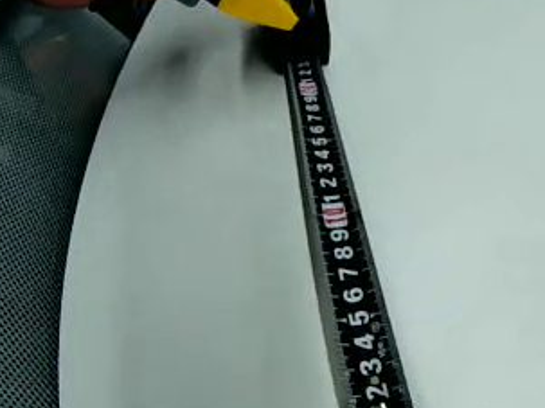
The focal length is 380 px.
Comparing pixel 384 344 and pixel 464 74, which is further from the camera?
pixel 464 74

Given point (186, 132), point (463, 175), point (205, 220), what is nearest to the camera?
point (463, 175)

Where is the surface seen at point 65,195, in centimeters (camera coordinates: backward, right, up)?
(-28.3, -17.4, 1.1)

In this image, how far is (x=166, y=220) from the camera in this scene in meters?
0.215

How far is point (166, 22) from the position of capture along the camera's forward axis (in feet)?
1.253

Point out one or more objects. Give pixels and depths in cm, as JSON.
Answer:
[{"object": "blade", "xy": [340, 230], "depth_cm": 16.8}]

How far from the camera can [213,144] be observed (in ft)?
0.784

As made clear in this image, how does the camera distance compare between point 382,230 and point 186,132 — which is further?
point 186,132

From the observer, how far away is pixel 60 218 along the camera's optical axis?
27.5 centimetres

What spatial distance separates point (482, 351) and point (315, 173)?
4.57 inches

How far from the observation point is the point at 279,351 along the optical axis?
157mm

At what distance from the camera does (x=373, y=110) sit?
8.71 inches

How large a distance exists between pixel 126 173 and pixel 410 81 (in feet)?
0.650

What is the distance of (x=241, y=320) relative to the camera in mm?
169

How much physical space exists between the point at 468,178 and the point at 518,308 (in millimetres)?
74

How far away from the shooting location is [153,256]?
0.204 metres

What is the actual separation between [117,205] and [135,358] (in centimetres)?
10.0

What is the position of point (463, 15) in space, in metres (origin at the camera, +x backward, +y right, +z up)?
(-0.268, 0.150, 0.168)
